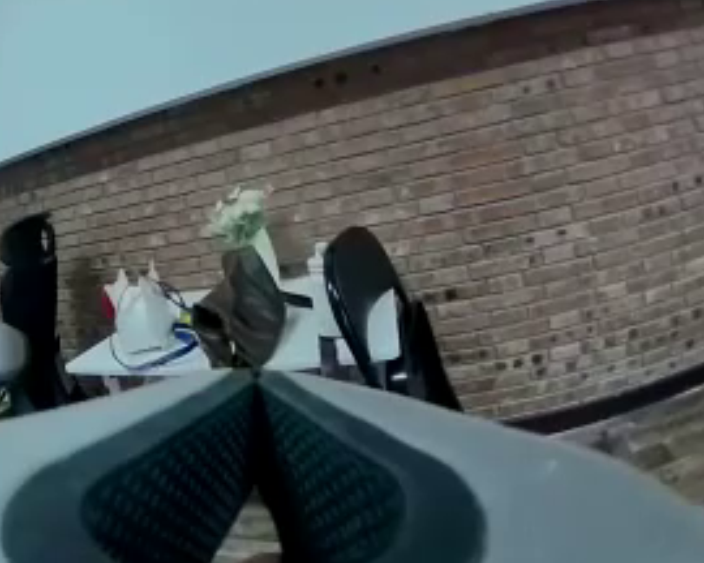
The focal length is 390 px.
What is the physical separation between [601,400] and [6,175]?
260.2cm

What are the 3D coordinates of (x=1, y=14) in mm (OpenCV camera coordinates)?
(-1423, -1042, 968)

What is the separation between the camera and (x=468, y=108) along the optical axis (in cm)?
116.4

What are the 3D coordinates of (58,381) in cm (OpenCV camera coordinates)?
(-97.4, 40.3, 116.1)

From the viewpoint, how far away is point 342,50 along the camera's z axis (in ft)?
3.319

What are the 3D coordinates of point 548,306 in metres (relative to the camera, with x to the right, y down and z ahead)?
(0.652, 0.100, 1.338)

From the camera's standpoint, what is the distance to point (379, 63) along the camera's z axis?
113.5 centimetres

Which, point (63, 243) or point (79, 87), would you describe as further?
point (63, 243)

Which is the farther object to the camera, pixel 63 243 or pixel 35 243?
pixel 63 243

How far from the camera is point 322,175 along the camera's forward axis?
4.098 ft

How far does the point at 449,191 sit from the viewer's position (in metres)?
1.243

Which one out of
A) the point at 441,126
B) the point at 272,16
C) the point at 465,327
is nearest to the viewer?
the point at 272,16

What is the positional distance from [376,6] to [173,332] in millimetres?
1059

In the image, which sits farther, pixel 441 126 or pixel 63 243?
pixel 63 243

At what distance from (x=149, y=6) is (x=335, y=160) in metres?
0.822

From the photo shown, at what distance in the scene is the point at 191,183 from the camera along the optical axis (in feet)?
4.205

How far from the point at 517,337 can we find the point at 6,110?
83.09 inches

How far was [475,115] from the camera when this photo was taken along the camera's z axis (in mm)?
1170

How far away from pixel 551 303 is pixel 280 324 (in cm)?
93.5

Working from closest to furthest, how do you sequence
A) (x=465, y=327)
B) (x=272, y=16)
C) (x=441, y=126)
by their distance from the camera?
(x=272, y=16) < (x=441, y=126) < (x=465, y=327)

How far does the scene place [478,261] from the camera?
4.281ft

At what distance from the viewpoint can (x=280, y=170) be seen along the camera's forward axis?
4.105ft

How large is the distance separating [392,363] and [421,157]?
0.707m
